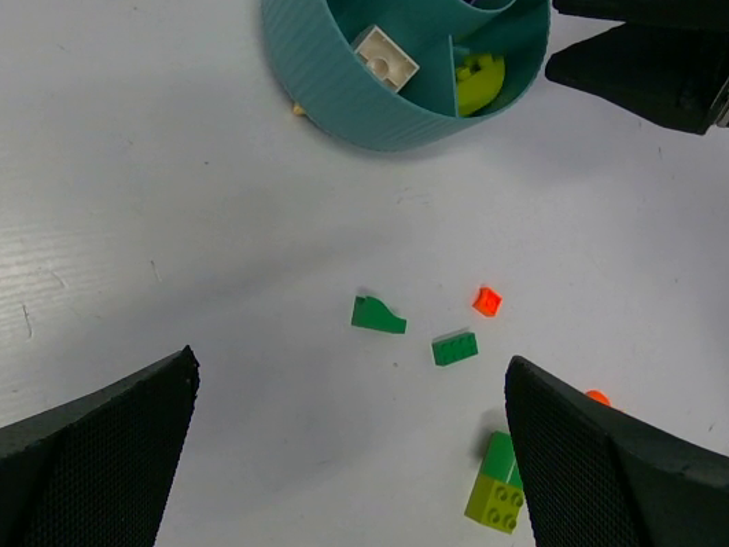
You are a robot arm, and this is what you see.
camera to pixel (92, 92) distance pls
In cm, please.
28.0 centimeters
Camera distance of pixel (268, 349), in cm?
31.6 centimeters
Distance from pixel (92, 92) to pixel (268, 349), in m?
0.165 meters
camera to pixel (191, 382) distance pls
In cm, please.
14.7 centimeters
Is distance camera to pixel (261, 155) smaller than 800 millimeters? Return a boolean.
True
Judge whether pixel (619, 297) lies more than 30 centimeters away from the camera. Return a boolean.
True
